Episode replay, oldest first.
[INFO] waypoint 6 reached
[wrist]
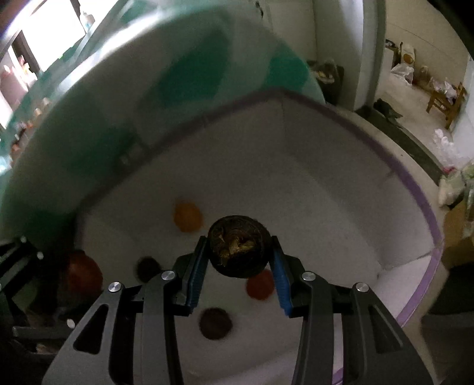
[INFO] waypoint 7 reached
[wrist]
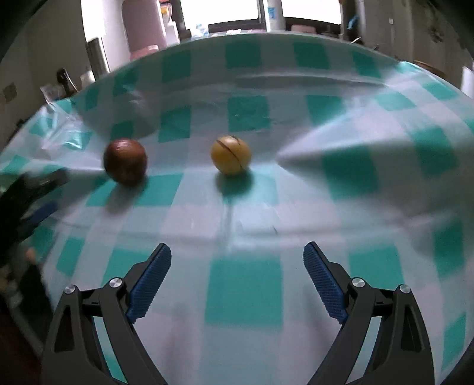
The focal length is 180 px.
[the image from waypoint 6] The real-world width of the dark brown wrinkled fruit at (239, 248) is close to 1.4 inches.
